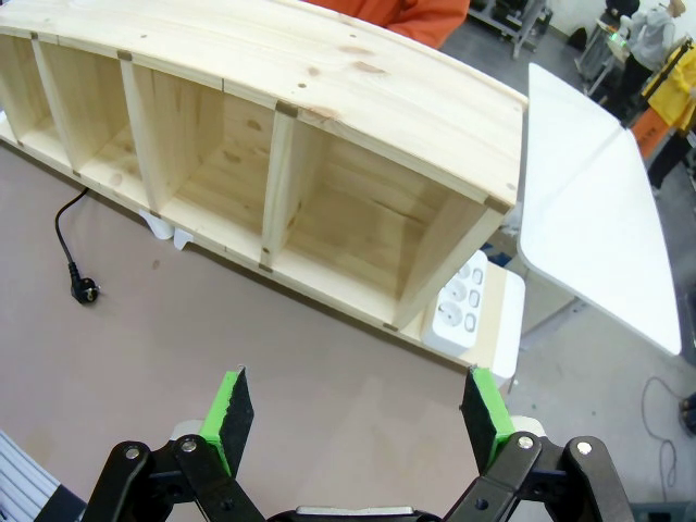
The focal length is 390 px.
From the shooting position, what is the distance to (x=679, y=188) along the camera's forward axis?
136.23 inches

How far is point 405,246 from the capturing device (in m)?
0.60

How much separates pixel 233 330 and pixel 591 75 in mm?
5278

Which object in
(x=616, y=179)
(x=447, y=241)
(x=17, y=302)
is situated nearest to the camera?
(x=447, y=241)

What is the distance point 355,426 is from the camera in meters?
0.52

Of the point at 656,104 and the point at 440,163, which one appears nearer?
the point at 440,163

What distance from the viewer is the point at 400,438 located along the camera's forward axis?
1.706 feet

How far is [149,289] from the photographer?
0.54m

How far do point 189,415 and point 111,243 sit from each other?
30.6 centimetres

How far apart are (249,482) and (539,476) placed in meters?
0.46

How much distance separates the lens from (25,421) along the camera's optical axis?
384 mm

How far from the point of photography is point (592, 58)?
12.864 feet

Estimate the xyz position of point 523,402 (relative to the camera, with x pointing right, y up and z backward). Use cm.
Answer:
(79.0, -59.7, -159.1)

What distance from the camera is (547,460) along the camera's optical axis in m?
0.09

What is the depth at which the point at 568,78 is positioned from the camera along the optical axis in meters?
3.93

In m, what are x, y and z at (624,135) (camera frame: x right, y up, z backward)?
(1.215, 0.596, -1.358)

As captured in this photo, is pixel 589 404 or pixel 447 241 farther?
pixel 589 404

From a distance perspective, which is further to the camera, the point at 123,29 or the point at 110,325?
the point at 110,325

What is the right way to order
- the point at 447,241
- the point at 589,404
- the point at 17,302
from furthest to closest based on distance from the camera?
the point at 589,404 → the point at 17,302 → the point at 447,241

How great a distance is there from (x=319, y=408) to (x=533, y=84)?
140.6 cm

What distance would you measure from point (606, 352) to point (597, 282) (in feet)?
4.67

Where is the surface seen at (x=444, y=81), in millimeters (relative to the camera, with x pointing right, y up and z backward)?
(102, 201, -377)

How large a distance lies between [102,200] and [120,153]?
0.299 feet
